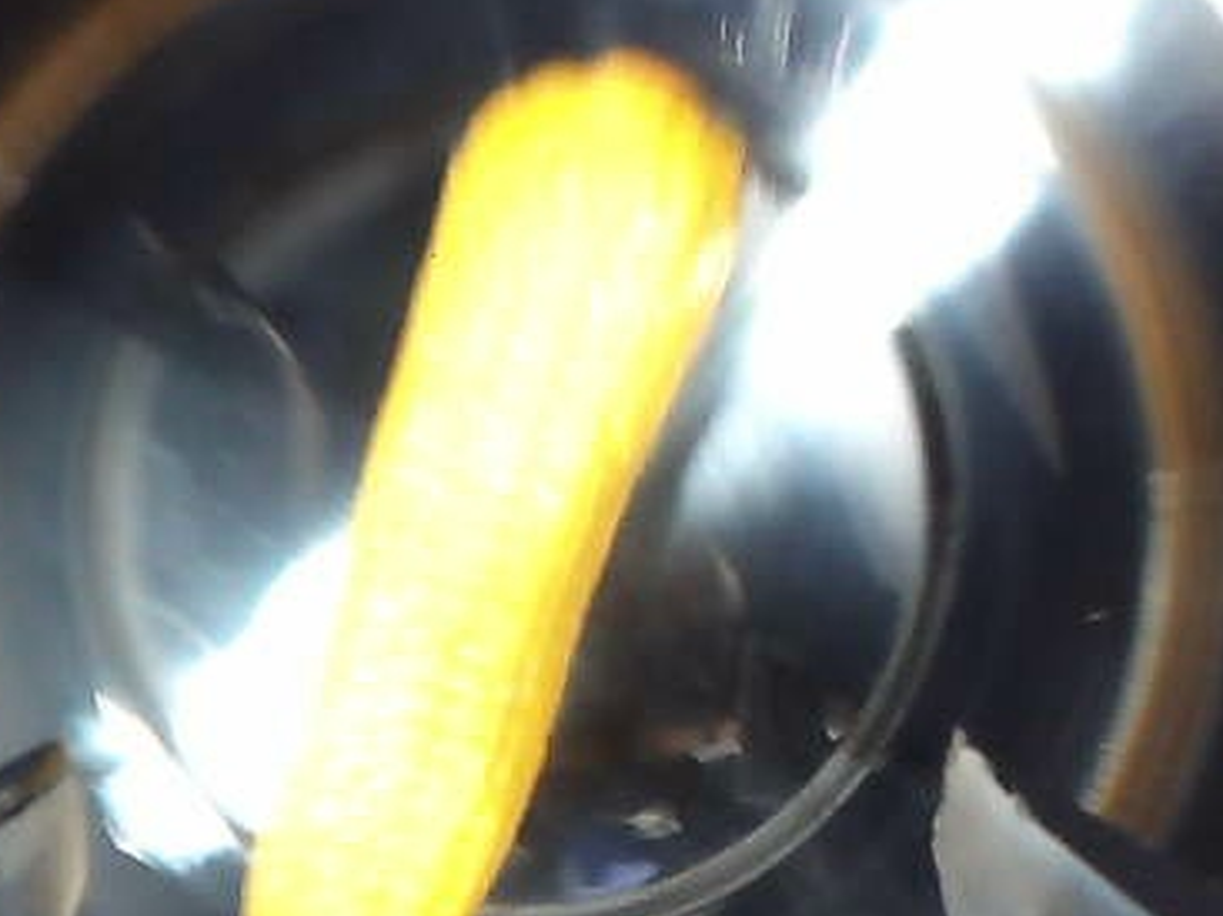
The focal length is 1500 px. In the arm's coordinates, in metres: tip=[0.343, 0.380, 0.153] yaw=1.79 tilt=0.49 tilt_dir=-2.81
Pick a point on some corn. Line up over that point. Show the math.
Corn: at (492, 533)
Spot straight below the gripper: (531, 751)
Gap right in the picture ~ -0.004 m
Gap up in the picture ~ 0.027 m
Picture right, in the arm's axes = (cos(yaw), sin(yaw)) = (cos(1.79), sin(1.79)) = (-0.217, 0.976)
Picture up, in the arm's axes = (-sin(yaw), cos(yaw)) = (-0.976, -0.217)
Move = gap right * picture right + gap up * picture up = -0.004 * (-0.217, 0.976) + 0.027 * (-0.976, -0.217) = (-0.025, -0.010) m
Target = tip + move = (0.343, 0.380) + (-0.025, -0.010) = (0.318, 0.370) m
Length of the move = sqrt((-0.025)**2 + (-0.010)**2) = 0.027 m
Already lined up (within 0.02 m)? 0.027 >= 0.02, so no
